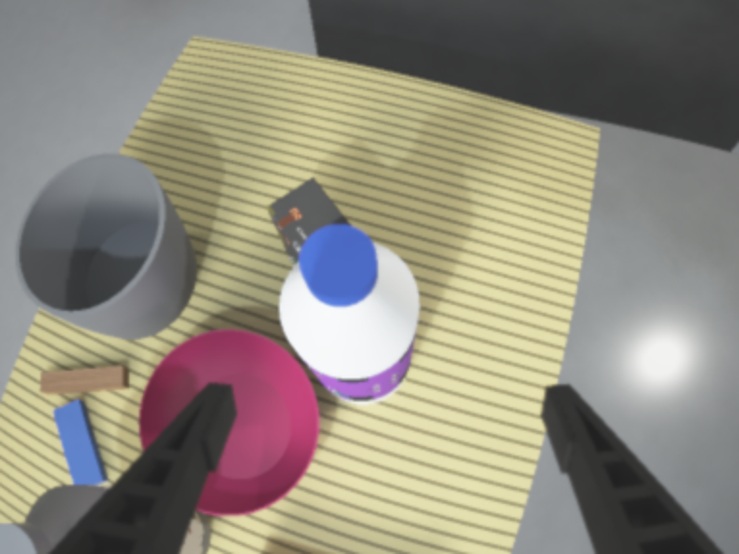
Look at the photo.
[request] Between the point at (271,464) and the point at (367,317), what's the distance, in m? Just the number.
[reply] 0.173
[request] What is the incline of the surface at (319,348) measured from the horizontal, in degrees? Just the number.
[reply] 60
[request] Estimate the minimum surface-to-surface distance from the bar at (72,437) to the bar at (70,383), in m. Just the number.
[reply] 0.007
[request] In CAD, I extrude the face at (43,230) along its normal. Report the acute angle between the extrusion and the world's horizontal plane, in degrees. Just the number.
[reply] 3
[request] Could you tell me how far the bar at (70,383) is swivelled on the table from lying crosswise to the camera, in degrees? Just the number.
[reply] 8
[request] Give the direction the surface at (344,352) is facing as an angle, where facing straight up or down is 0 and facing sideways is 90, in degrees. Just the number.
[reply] 60
